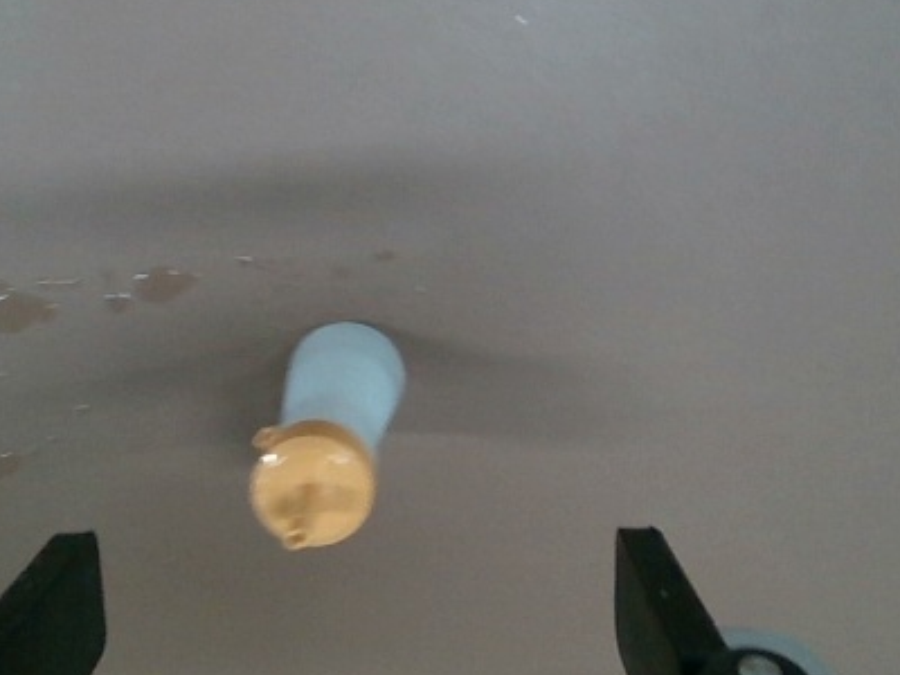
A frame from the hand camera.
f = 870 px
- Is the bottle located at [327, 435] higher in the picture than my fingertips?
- Yes.
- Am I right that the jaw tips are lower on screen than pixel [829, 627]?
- No.
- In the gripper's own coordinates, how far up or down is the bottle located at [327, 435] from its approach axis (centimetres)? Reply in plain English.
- The up/down move of the end effector in its own frame that lines it up with the bottle located at [327, 435] is 5.9cm down.
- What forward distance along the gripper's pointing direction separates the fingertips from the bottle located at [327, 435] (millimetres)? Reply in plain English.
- Projected onto the approach axis, the distance from the fingertips to the bottle located at [327, 435] comes to 215mm.
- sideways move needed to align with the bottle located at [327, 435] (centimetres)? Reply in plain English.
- The lateral shift required before the jaws line up with the bottle located at [327, 435] is 2.8cm left.
